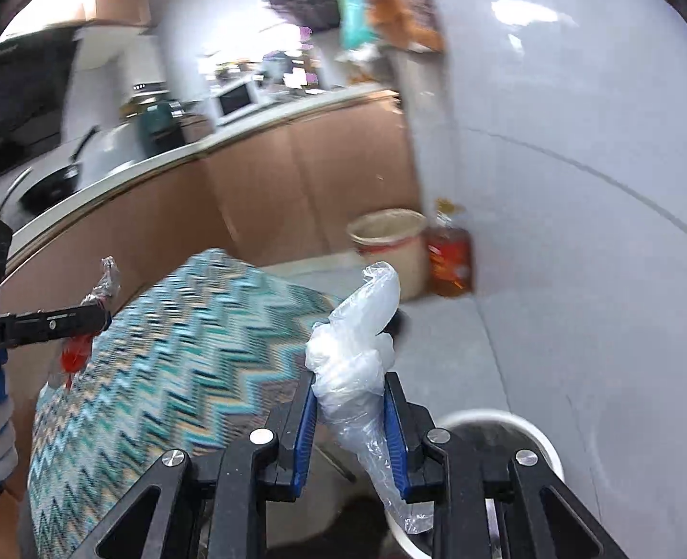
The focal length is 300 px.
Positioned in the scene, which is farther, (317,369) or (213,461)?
(317,369)

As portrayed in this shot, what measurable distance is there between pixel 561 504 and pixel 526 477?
0.013m

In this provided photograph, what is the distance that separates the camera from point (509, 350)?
61.8 cm

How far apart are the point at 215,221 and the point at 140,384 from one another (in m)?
1.066

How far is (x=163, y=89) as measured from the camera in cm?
132.6

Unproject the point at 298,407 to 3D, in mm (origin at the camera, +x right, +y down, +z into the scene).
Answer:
(-15, 42, 90)

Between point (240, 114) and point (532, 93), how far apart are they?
1689 millimetres

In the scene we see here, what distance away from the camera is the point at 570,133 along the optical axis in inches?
8.88

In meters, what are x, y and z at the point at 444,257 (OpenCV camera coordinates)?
(0.342, -0.078, 0.963)

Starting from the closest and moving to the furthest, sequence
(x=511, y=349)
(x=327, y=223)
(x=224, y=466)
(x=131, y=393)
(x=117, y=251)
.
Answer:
(x=224, y=466) → (x=131, y=393) → (x=511, y=349) → (x=117, y=251) → (x=327, y=223)

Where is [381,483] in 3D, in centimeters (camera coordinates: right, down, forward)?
(1.4, 7.6, 9.1)

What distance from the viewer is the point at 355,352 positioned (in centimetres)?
10.6

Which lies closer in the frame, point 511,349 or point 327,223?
point 511,349

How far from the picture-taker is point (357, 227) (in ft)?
3.561

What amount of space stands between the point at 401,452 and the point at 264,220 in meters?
1.347

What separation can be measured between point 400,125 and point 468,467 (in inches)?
46.48

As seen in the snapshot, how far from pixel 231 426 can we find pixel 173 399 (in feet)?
0.356

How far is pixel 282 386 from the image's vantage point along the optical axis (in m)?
0.255

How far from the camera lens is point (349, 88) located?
95.7 centimetres

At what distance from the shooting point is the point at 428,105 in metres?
0.819

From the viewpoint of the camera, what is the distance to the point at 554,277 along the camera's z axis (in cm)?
35.2

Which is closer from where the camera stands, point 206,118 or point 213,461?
point 213,461

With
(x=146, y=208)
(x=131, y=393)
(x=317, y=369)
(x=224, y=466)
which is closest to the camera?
(x=224, y=466)
